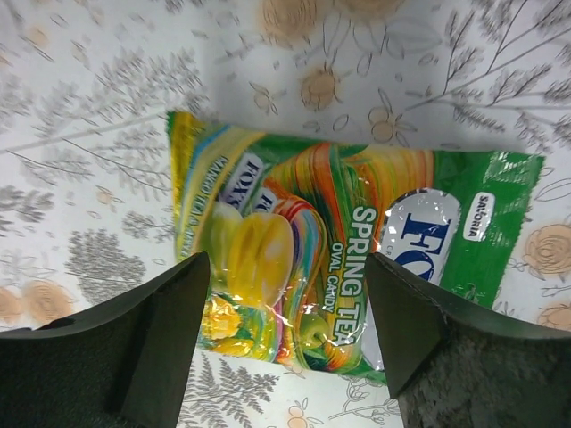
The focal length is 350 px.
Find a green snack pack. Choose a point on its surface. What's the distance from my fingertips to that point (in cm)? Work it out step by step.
Where the fingertips would meet: at (287, 261), depth ≈ 14.9 cm
Green snack pack: at (288, 213), depth ≈ 16.2 cm
Forward = object depth − fingertip depth = 16.2 − 14.9 = 1.3 cm
Right of the fingertips ≈ 0.1 cm
Down from the fingertips ≈ -2.1 cm
Distance = √(forward² + right² + down²) = √(1.3² + 0.1² + (-2.1)²) = 2.5 cm
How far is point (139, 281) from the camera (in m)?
0.226
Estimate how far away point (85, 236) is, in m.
0.226
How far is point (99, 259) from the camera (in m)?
0.228
